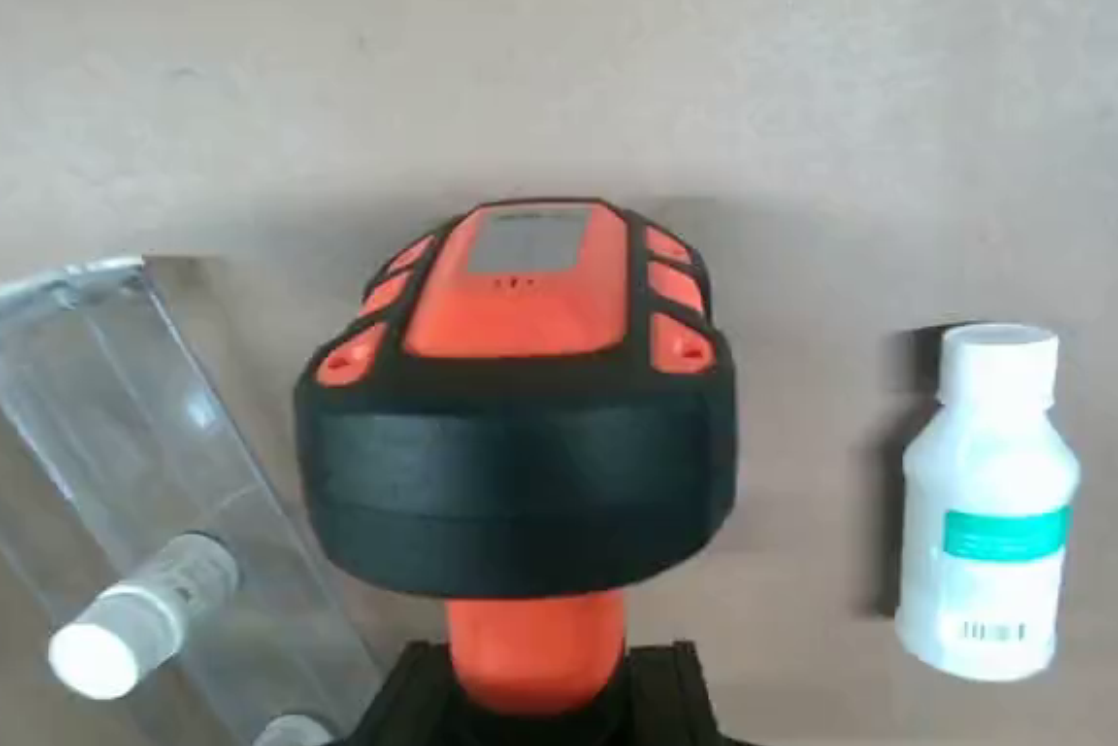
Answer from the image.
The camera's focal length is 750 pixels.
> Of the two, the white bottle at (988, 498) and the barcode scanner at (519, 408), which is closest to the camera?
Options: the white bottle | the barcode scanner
the barcode scanner
